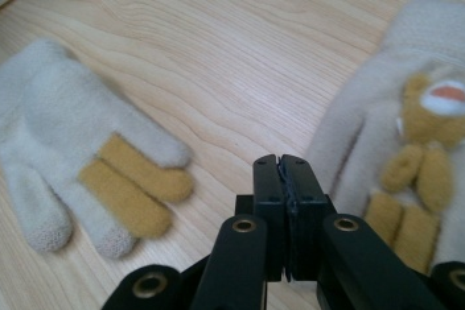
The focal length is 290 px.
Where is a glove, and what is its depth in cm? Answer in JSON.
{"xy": [62, 128], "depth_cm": 20.6}
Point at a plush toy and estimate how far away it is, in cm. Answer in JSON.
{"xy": [406, 220], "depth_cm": 14.1}
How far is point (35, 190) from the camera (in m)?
0.190
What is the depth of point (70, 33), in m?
0.249
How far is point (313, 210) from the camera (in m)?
0.078
